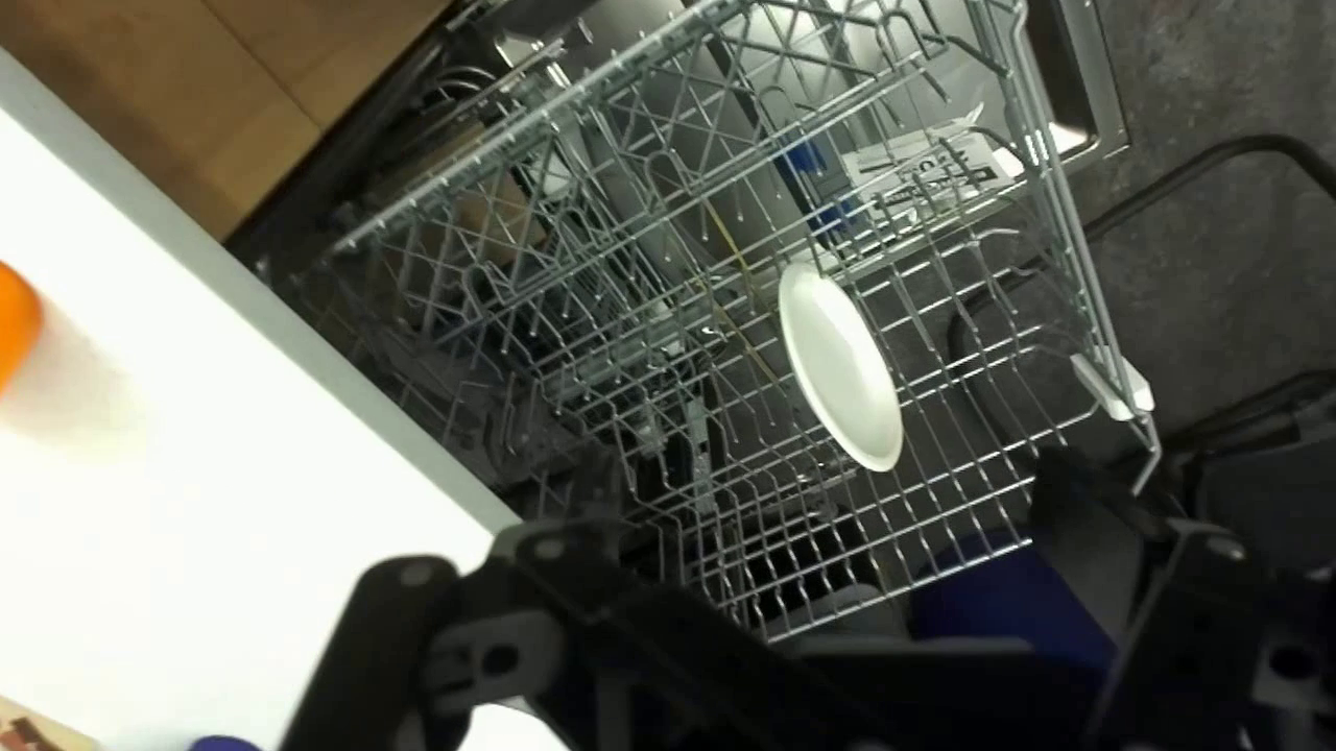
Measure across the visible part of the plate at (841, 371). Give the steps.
True span ≈ 17.9 cm
Edge pixels: (791, 265), (887, 469)
Span in pixels = √((887 - 791)² + (469 - 265)²) = 225 px
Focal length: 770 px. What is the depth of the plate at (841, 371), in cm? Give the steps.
Depth = focal length · true span / span in pixels = 770 · 17.9 / 225 = 61.3 cm
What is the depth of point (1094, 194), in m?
1.279
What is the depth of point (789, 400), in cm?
77.7
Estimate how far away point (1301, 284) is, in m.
1.372
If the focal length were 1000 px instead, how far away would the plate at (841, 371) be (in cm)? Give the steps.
Depth = focal length · true span / span in pixels = 1000 · 17.9 / 225 = 79.6 cm
